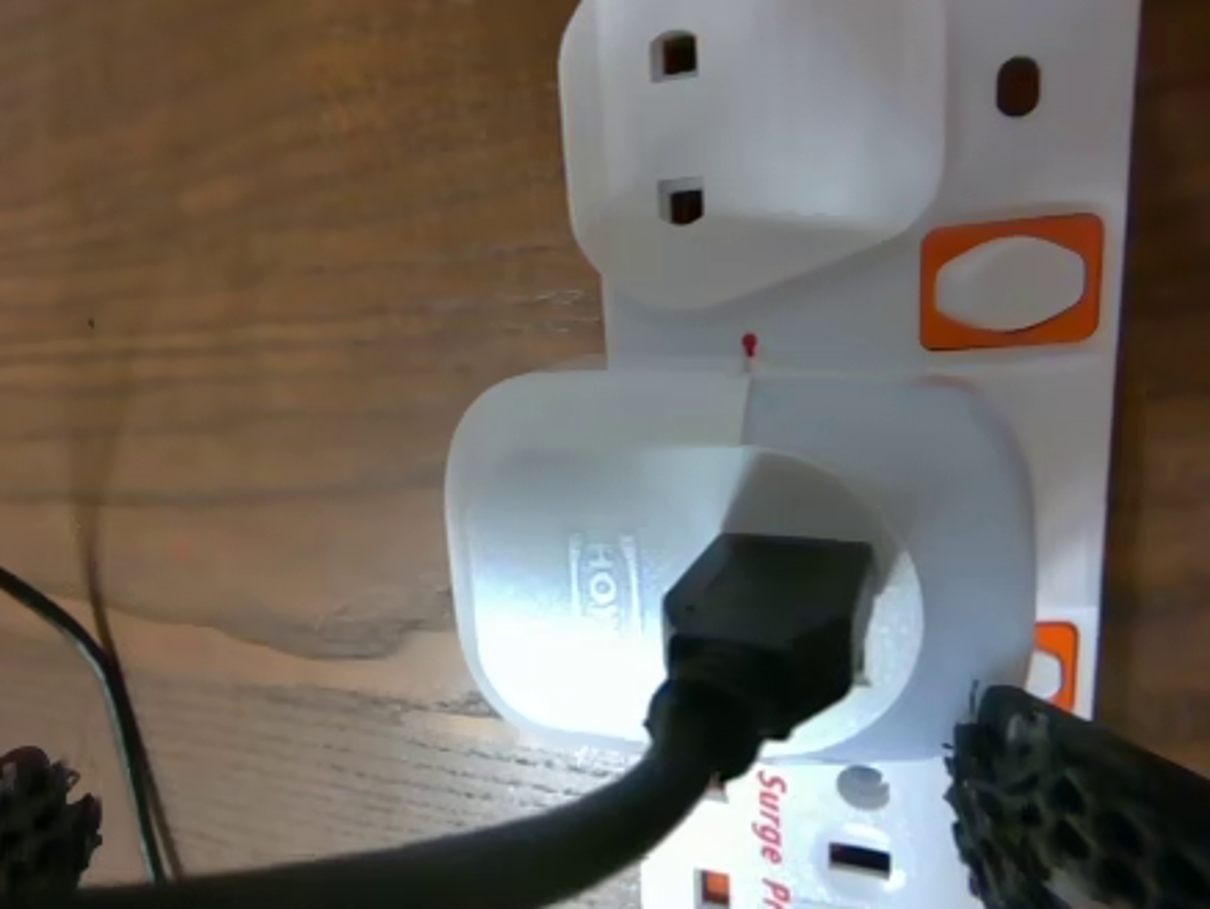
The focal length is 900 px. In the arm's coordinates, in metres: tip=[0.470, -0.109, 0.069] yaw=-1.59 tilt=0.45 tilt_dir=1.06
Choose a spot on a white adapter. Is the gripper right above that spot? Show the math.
White adapter: at (852, 134)
Spot straight below the gripper: (551, 702)
Error right in the picture ≈ 0.030 m
Error up in the picture ≈ 0.071 m
Picture right, in the arm's axes = (cos(yaw), sin(yaw)) = (cos(-1.59), sin(-1.59)) = (-0.019, -1.000)
Picture up, in the arm's axes = (-sin(yaw), cos(yaw)) = (1.000, -0.019)
Move = error right · picture right + error up · picture up = 0.030 · (-0.019, -1.000) + 0.071 · (1.000, -0.019) = (0.070, -0.031) m
New position = tip + move = (0.470, -0.109) + (0.070, -0.031) = (0.540, -0.140) m
Distance to move = √(0.070² + (-0.031)²) = 0.077 m
Lined up (within 0.02 m)? 0.077 ≥ 0.02, so no
